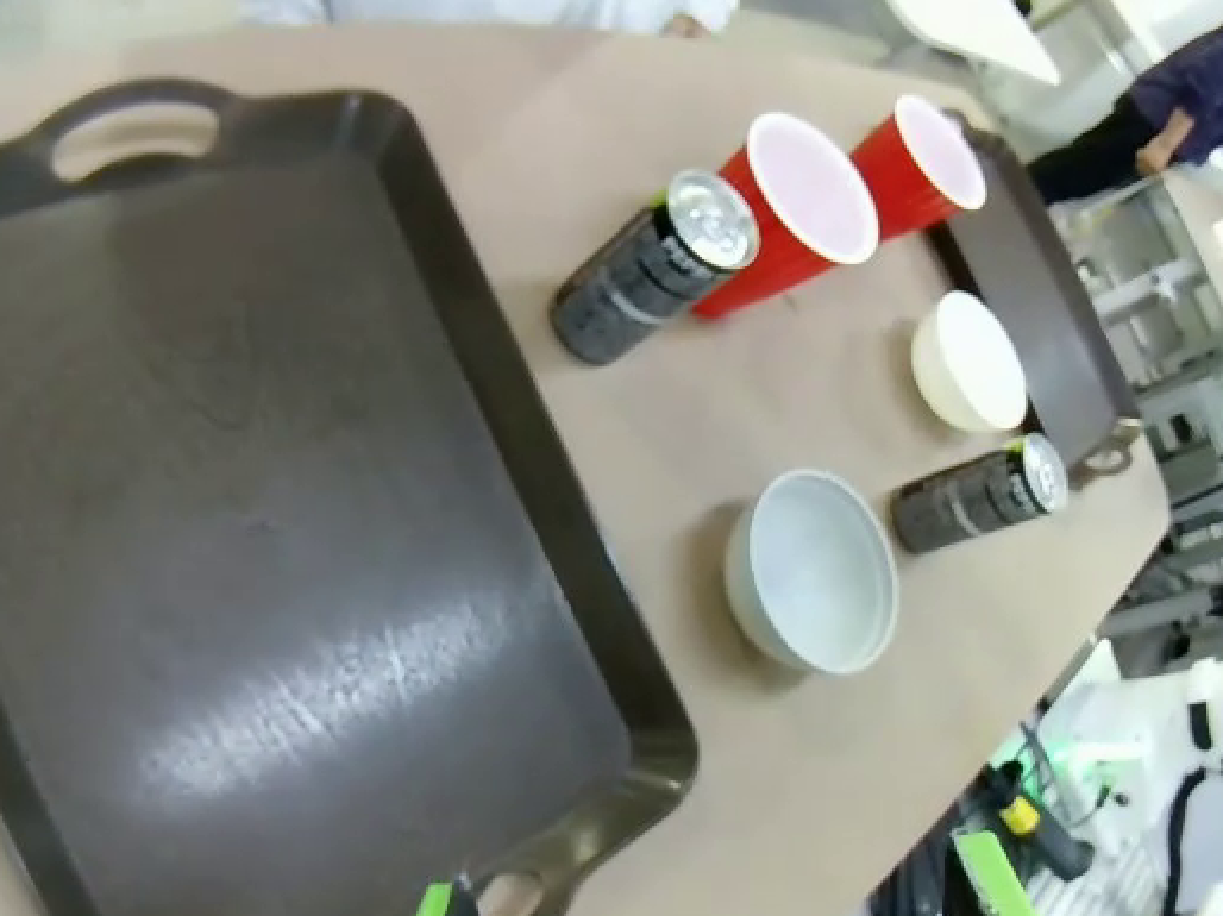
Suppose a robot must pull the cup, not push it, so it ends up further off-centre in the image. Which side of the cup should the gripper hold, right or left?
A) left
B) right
B
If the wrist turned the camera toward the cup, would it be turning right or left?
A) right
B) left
A
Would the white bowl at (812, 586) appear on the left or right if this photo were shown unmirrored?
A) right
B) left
A
